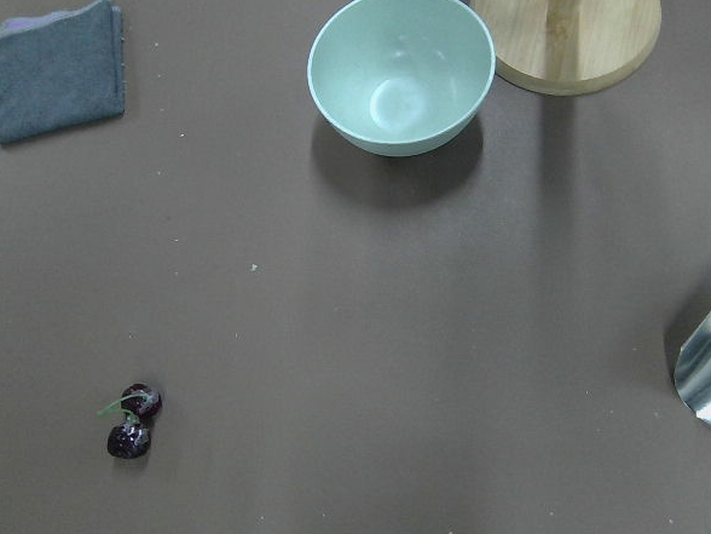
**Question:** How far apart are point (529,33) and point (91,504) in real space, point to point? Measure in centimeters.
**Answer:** ~47.9 cm

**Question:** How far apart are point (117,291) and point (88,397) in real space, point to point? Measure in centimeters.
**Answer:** ~8.1 cm

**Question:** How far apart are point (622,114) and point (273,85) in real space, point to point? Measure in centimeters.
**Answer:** ~28.0 cm

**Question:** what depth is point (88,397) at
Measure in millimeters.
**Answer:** Roughly 415 mm.

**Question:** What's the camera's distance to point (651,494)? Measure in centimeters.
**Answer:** It's 34.4 cm away.

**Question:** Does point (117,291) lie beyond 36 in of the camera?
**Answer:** no

